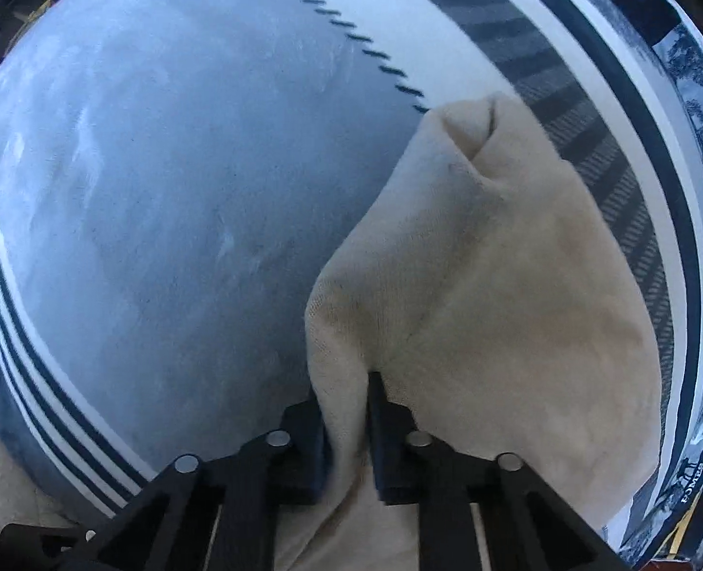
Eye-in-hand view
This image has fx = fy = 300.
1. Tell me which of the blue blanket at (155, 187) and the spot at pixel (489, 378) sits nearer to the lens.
the blue blanket at (155, 187)
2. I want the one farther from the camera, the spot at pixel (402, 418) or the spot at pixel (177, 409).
the spot at pixel (177, 409)
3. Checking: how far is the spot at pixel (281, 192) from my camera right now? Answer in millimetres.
112 millimetres
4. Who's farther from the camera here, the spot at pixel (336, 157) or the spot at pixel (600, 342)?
the spot at pixel (600, 342)
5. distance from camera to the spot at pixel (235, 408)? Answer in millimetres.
114 millimetres
